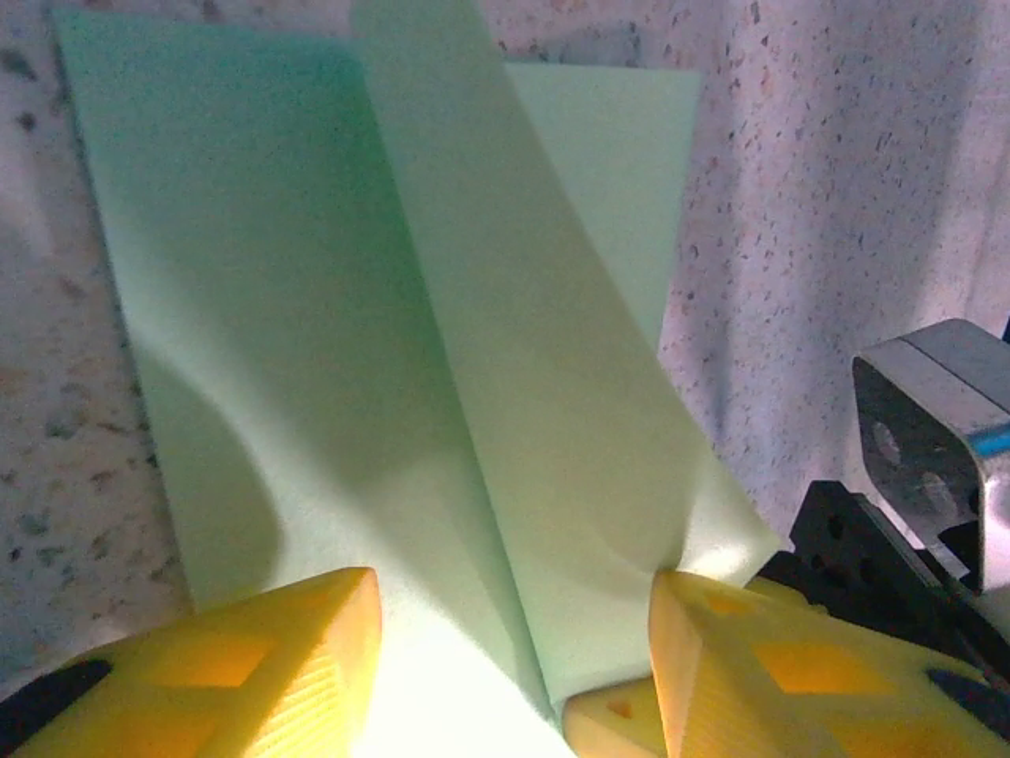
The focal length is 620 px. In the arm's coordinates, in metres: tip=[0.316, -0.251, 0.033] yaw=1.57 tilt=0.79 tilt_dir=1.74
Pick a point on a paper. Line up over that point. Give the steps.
Paper: at (310, 430)
Where the gripper would land: (425, 542)
Offset right in the picture ≈ -0.018 m
Offset up in the picture ≈ 0.028 m
Picture right, in the arm's axes = (cos(yaw), sin(yaw)) = (cos(1.57), sin(1.57)) = (0.001, 1.000)
Picture up, in the arm's axes = (-sin(yaw), cos(yaw)) = (-1.000, 0.001)
Move = offset right × picture right + offset up × picture up = -0.018 × (0.001, 1.000) + 0.028 × (-1.000, 0.001) = (-0.028, -0.018) m
New position = tip + move = (0.316, -0.251) + (-0.028, -0.018) = (0.288, -0.269) m
Distance to move = √((-0.028)² + (-0.018)²) = 0.033 m
Lined up before the move (within 0.02 m)? 0.033 ≥ 0.02, so no
